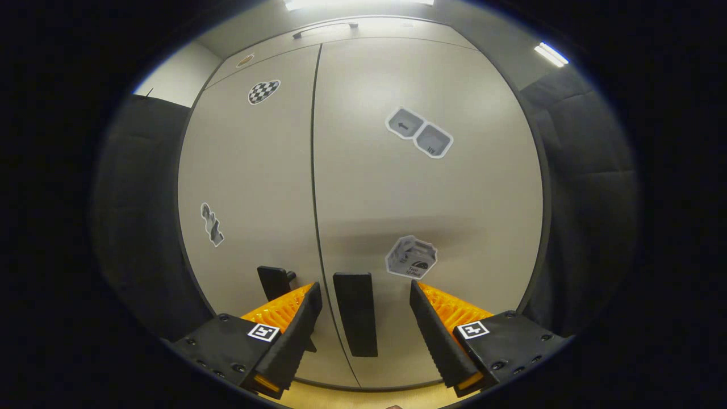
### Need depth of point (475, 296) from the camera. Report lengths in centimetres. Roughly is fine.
15 centimetres.

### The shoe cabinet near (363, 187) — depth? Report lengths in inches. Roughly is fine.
6 inches.

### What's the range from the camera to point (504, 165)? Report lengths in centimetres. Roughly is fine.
13 centimetres.

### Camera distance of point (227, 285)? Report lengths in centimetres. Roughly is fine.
17 centimetres.

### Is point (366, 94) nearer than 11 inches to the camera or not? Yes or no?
Yes.

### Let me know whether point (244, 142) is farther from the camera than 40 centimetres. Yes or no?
No.

